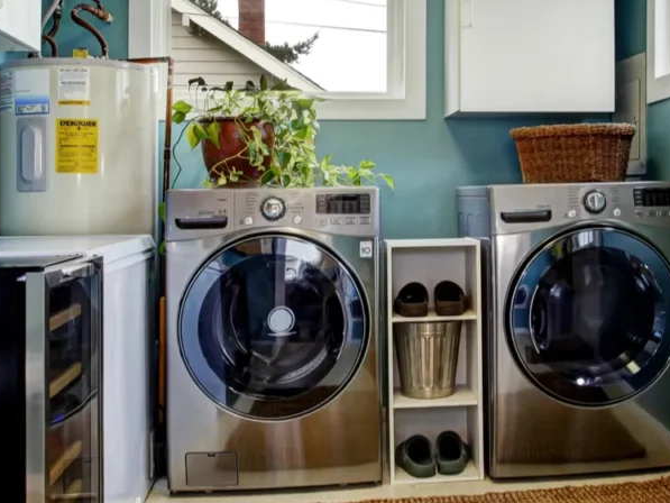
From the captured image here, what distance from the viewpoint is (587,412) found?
221 cm

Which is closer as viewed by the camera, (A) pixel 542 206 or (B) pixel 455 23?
(A) pixel 542 206

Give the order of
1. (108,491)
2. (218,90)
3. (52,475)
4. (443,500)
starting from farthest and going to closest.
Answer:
(218,90) → (443,500) → (108,491) → (52,475)

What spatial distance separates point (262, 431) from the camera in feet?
7.03

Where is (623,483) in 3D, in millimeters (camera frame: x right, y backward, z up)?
(945, -2180, -757)

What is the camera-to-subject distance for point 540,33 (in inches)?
99.5

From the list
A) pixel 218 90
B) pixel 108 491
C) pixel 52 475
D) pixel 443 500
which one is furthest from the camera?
pixel 218 90

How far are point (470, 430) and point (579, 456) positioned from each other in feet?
1.27

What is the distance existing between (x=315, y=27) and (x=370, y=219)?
3.71ft

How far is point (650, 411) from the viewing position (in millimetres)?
2238

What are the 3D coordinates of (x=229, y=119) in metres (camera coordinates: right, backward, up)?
(-0.36, -2.29, 0.46)

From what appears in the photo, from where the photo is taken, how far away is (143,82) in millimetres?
2345

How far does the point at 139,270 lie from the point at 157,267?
0.58 m

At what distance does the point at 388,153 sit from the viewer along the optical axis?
9.11 feet

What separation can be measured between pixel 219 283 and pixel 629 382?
1399 mm

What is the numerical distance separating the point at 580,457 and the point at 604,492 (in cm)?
14

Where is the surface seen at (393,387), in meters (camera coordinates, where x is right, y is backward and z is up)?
(0.20, -2.26, -0.46)

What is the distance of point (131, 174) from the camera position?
7.61 feet

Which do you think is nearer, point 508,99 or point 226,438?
point 226,438

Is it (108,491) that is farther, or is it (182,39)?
(182,39)

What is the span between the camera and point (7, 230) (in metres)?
2.27

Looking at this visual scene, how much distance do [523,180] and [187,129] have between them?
1.33 meters

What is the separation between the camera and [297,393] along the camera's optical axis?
84.7 inches
